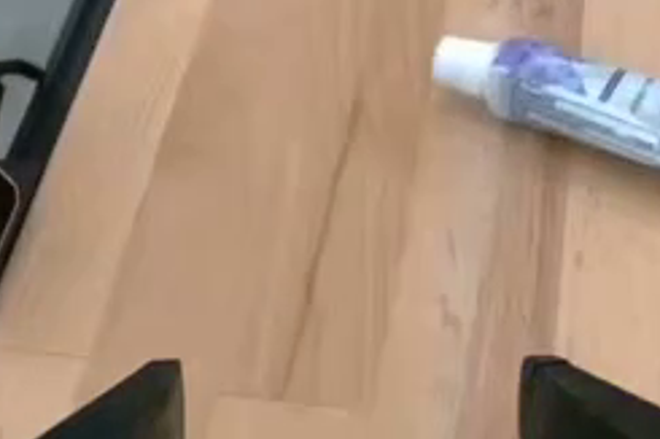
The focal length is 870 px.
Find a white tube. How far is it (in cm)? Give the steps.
Location: (615, 106)
Edge pixels: (592, 147), (619, 68)
Span in the image = sqrt((619 - 592)**2 + (147 - 68)**2) = 83 px
Real span ~ 2.5 cm
Depth = focal length * real span / span in the image = 870 * 2.5 / 83 = 26.2 cm
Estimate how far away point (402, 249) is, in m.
0.266
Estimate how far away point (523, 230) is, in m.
0.257
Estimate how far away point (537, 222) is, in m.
0.258
